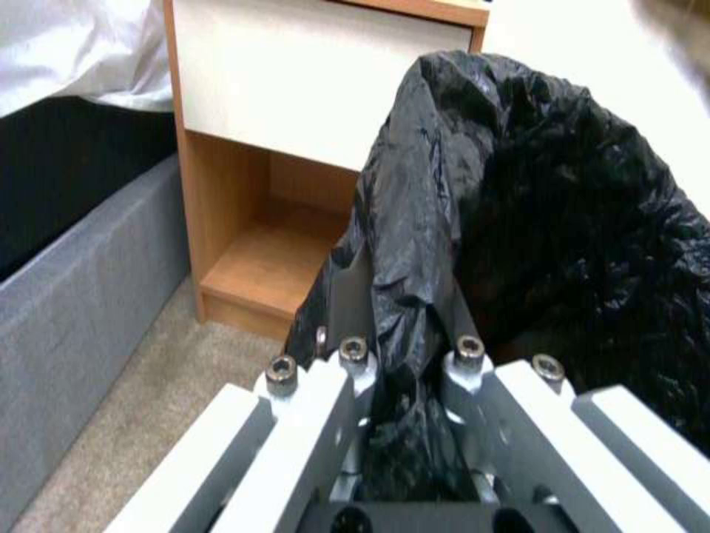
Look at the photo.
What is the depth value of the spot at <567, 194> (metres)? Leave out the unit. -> 0.199
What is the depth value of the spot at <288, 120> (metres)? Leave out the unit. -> 0.467
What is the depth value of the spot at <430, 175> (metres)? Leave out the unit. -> 0.118
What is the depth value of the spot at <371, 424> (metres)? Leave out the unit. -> 0.095
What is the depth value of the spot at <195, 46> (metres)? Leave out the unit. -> 0.448
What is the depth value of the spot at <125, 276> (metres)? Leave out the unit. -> 0.543
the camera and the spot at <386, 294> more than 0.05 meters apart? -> yes
